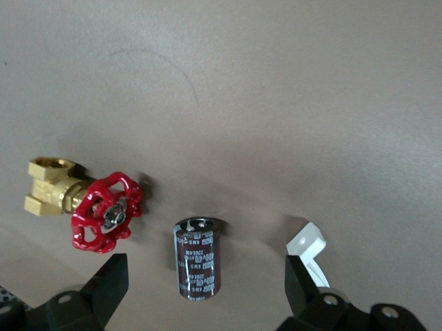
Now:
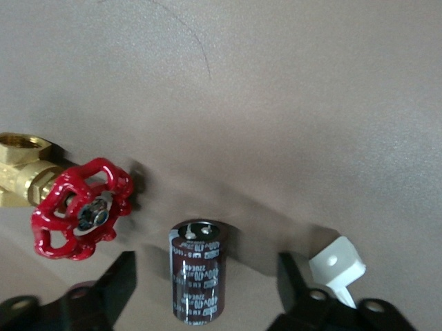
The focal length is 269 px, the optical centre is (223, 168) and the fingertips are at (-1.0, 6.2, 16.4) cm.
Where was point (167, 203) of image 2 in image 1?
[170, 206]
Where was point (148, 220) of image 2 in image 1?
[155, 220]
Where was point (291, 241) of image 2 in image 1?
[271, 228]
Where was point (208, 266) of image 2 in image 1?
[205, 251]
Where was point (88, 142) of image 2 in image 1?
[105, 160]
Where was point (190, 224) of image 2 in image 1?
[189, 221]
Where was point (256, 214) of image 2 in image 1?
[241, 210]
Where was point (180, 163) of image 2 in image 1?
[179, 173]
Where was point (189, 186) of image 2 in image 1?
[187, 191]
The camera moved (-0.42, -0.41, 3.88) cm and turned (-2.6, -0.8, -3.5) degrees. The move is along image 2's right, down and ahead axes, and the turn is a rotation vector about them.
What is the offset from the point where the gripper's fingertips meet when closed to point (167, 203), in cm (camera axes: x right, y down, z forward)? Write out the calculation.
In image 1: (170, 206)
Lens distortion: small
Without the rotation = (170, 206) rotated by (2.6, 0.8, 3.5) degrees = (172, 190)
Shift in y = 190 − 203 = -13 px
Pixels from centre = 190 − 168 = 22 px
Depth = (focal length × move down − pixels from centre × move ahead) / shift = (269 × (-0.41) − 22 × 3.88) / (-13) = (-110.29 − 85.36) / (-13) = -195.65 / (-13) = 15.1 cm
Right of the camera = (x − centre x) × depth / focal length = (167 − 223) × 15.1 / 269 = -3.1 cm
Down from the camera = (y − centre y) × depth / focal length = (203 − 168) × 15.1 / 269 = 2.0 cm
Offset = (right, down, depth) − fingertips = (-3.1, 2.0, 15.1) − (-1.0, 6.2, 16.4) = (-2.1, -4.2, -1.3) cm
Between the fingers? no
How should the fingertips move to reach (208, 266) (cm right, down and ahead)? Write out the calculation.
In image 1: (205, 251)
Lens distortion: small
Without the rotation = (205, 251) rotated by (2.6, 0.8, 3.5) degrees = (204, 237)
Shift in y = 237 − 266 = -29 px
Pixels from centre = 237 − 168 = 69 px
Depth = (focal length × move down − pixels from centre × move ahead) / shift = (269 × (-0.41) − 69 × 3.88) / (-29) = (-110.29 − 267.72) / (-29) = -378.01 / (-29) = 13.0 cm
Right of the camera = (x − centre x) × depth / focal length = (208 − 223) × 13.0 / 269 = -0.7 cm
Down from the camera = (y − centre y) × depth / focal length = (266 − 168) × 13.0 / 269 = 4.7 cm
Offset = (right, down, depth) − fingertips = (-0.7, 4.7, 13.0) − (-1.0, 6.2, 16.4) = (0.3, -1.5, -3.4) cm
Between the fingers? maybe
